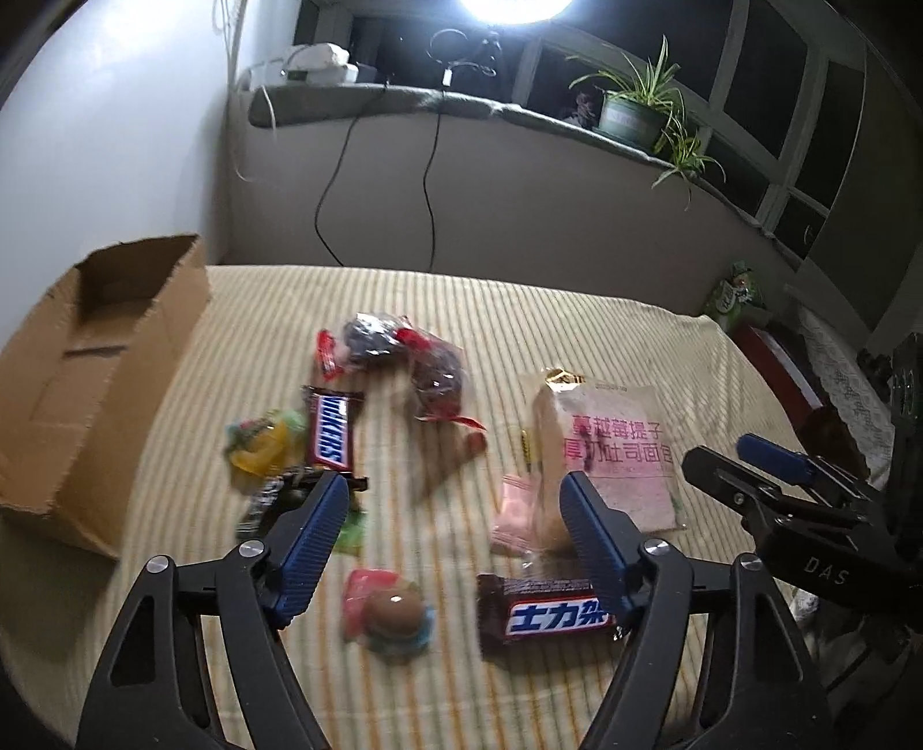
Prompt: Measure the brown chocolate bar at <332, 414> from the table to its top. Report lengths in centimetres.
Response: about 1.8 cm

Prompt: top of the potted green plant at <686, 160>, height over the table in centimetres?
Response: about 26.3 cm

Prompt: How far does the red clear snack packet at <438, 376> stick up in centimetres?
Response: about 3.4 cm

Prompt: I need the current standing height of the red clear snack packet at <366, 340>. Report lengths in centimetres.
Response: about 2.8 cm

